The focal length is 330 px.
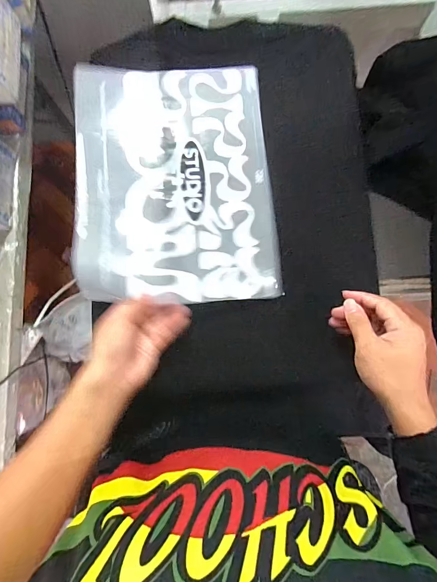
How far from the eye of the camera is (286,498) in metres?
0.270

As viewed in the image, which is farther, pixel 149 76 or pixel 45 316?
pixel 45 316

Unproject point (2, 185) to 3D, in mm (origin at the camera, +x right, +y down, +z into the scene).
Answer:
(-397, -194, 569)

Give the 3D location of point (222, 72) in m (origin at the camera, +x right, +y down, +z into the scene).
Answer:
(0.006, -0.334, 0.483)

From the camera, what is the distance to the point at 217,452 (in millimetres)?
316

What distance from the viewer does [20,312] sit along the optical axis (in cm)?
61.5

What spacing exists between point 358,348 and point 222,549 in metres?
0.236

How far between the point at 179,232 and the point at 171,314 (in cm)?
11.5

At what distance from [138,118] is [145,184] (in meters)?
0.101

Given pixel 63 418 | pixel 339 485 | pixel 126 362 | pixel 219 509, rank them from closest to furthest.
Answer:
pixel 219 509 → pixel 339 485 → pixel 63 418 → pixel 126 362

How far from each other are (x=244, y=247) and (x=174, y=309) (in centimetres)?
12.8

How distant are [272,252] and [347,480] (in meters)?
0.271

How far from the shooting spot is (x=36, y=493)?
0.312m

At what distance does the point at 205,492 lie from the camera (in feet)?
0.859

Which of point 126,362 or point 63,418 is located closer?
point 63,418

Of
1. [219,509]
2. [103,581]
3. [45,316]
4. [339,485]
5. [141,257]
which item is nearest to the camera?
[103,581]

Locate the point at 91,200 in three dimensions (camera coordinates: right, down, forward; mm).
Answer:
(-183, -131, 454)

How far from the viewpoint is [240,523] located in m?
0.238

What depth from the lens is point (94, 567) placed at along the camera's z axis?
194mm

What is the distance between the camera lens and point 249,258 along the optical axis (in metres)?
0.456

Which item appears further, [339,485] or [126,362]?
[126,362]

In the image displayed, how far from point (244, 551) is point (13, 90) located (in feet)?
2.251

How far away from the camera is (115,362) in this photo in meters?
0.363
